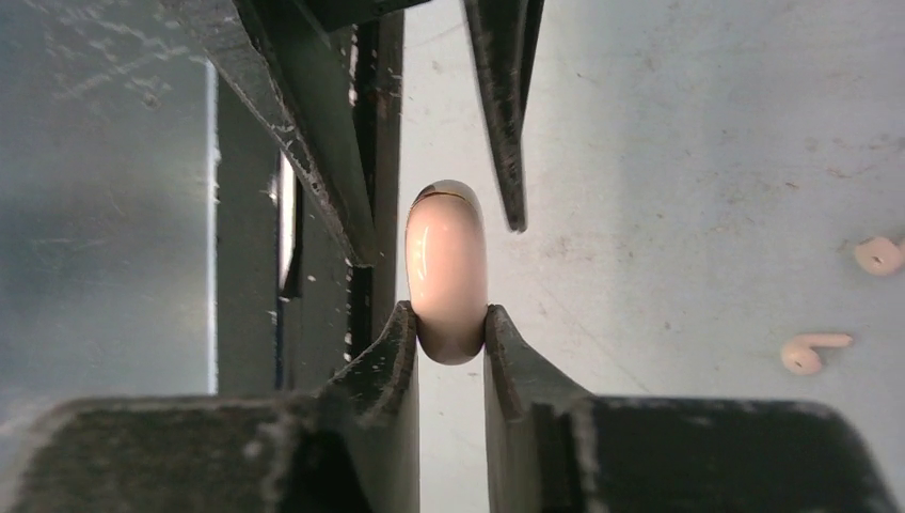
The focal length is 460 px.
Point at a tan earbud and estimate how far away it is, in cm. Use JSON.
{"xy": [803, 362], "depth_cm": 22.3}
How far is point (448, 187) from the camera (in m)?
0.131
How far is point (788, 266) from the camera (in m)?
0.232
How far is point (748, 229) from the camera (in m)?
0.236
